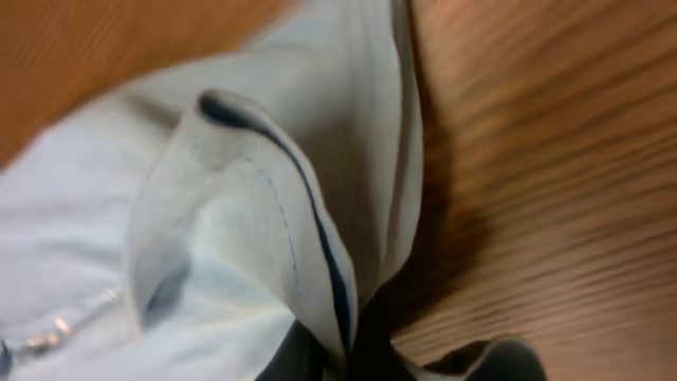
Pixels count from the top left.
Find the real distance, not the image one, between the spot at pixel [635, 364] and the spot at pixel [671, 256].
approximately 50 millimeters
I need to know if the spot at pixel [293, 131] is closer than 200 millimeters to the camera.
yes
Is it the case that the spot at pixel [671, 256] lies farther from the camera than the spot at pixel [550, 329]?
no
From where the camera sits, does the spot at pixel [101, 349] lie nearer than the spot at pixel [635, 364]?
no
How far from the spot at pixel [106, 333] is the spot at pixel [550, 329]?
approximately 276 millimeters
Quick check: how far is the spot at pixel [654, 302] from the spot at pixel [101, 349]?
approximately 324 millimeters
